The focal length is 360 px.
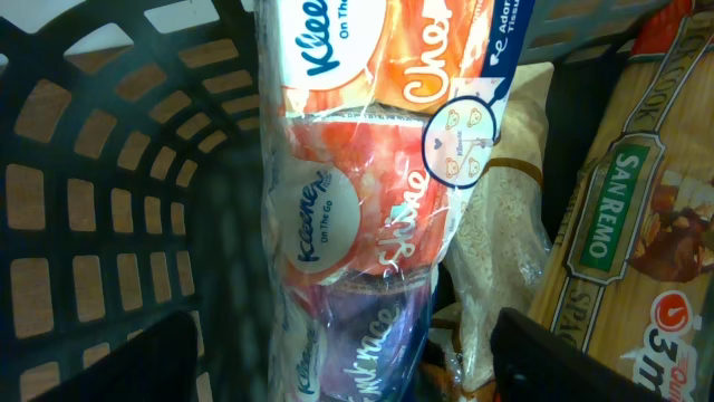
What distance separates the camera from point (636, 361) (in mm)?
159

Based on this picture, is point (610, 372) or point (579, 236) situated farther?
point (579, 236)

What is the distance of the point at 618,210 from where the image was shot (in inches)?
6.97

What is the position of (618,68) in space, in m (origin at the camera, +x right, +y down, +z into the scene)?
(0.163, -0.083, 0.224)

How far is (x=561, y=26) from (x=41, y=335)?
0.28 metres

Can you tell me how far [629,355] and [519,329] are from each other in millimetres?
119

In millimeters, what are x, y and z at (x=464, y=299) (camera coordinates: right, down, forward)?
(60, 55, 202)

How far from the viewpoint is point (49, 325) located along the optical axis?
132 mm

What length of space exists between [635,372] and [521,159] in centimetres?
11.9

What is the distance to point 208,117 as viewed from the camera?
196mm

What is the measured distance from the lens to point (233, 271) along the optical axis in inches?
9.21

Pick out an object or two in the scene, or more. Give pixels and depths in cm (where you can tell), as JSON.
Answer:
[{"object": "San Remo spaghetti packet", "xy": [640, 212], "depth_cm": 17.2}, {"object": "Kleenex tissue pack", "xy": [347, 201]}]

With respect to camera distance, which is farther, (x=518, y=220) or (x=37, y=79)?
(x=518, y=220)

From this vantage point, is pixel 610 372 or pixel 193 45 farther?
pixel 193 45

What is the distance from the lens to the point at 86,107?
14.1 centimetres

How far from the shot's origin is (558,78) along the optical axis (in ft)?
0.76

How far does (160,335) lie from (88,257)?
10.5 cm

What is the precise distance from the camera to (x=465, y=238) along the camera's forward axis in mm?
207
